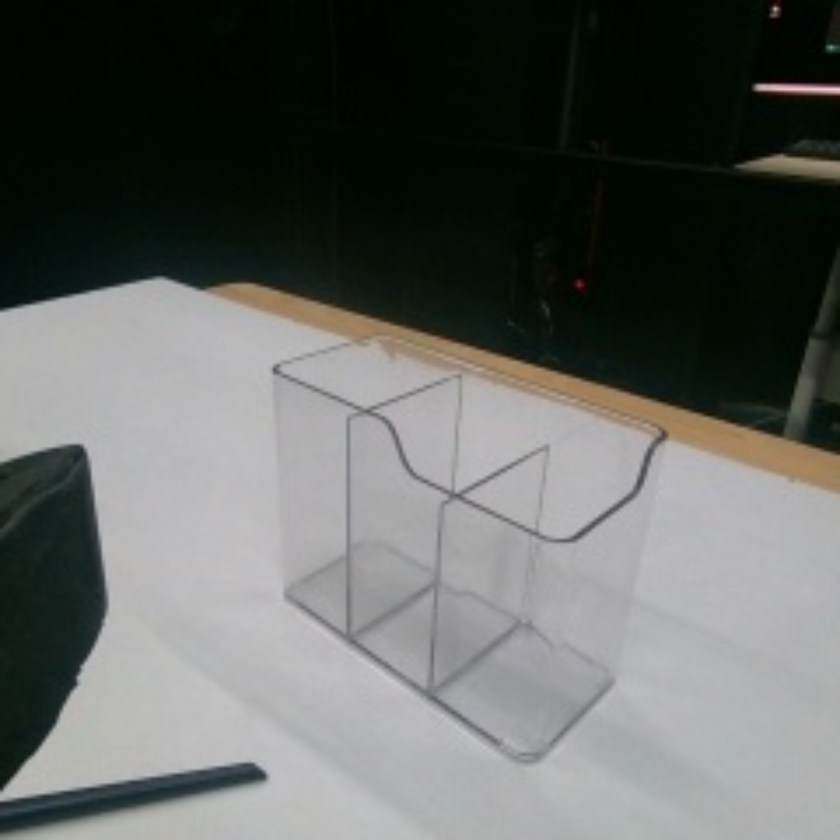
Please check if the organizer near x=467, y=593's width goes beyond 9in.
no
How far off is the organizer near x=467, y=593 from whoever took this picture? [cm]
In camera coordinates, the organizer near x=467, y=593 has a depth of 23.6cm.
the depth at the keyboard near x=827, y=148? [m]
The estimated depth of the keyboard near x=827, y=148 from the camera is 1.352m.
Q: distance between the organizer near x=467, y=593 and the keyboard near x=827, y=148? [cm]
The Euclidean distance from the organizer near x=467, y=593 to the keyboard near x=827, y=148 measures 144.5cm.
